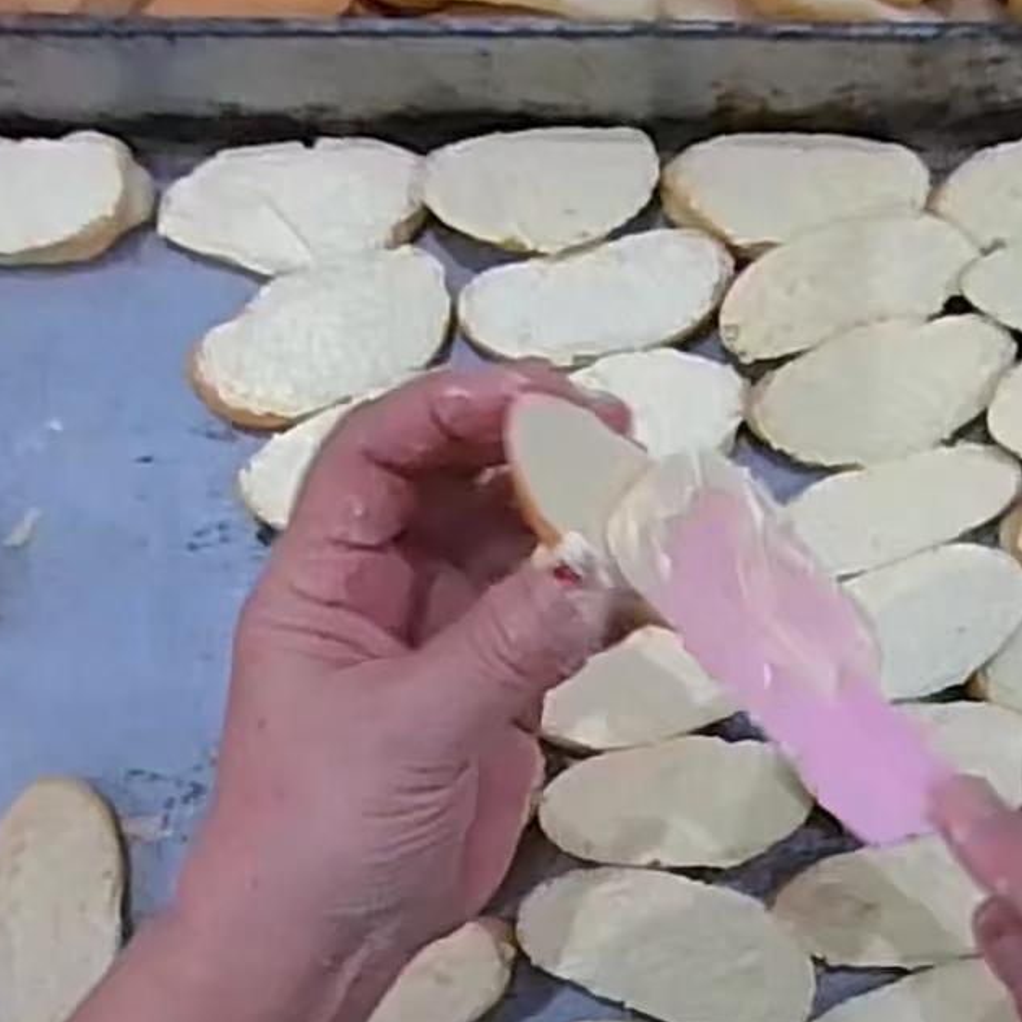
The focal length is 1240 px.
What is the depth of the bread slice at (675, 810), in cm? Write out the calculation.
Opposite edges: (538, 805), (813, 805)
Real span ~ 8.7 cm
Span in the image = 813 - 538 = 275 px
Distance from the camera = focal length * real span / span in the image = 1240 * 8.7 / 275 = 39.2 cm
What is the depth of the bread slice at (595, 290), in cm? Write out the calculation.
Opposite edges: (461, 330), (733, 271)
Real span ~ 9.6 cm
Span in the image = sqrt((733 - 461)**2 + (330 - 271)**2) = 278 px
Distance from the camera = focal length * real span / span in the image = 1240 * 9.6 / 278 = 42.8 cm
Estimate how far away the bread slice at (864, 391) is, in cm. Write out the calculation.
Opposite edges: (746, 421), (1015, 354)
Real span ~ 9.5 cm
Span in the image = sqrt((1015 - 746)**2 + (421 - 354)**2) = 277 px
Distance from the camera = focal length * real span / span in the image = 1240 * 9.5 / 277 = 42.5 cm
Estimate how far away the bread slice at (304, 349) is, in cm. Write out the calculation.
Opposite edges: (193, 384), (448, 286)
Real span ~ 9.2 cm
Span in the image = sqrt((448 - 193)**2 + (384 - 286)**2) = 273 px
Distance from the camera = focal length * real span / span in the image = 1240 * 9.2 / 273 = 41.8 cm
